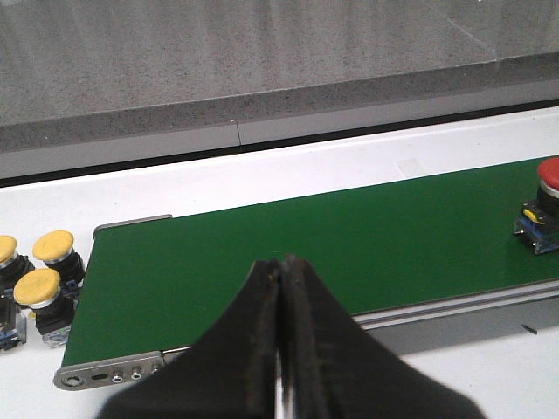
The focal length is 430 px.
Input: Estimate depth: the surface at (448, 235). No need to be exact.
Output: About 390 millimetres
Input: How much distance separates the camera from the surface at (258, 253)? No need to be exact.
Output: About 393 millimetres
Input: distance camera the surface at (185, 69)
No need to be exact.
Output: About 657 millimetres
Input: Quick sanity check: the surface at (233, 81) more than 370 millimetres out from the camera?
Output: Yes
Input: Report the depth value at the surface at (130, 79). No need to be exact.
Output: About 641 millimetres
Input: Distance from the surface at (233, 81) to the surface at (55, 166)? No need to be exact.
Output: About 286 millimetres
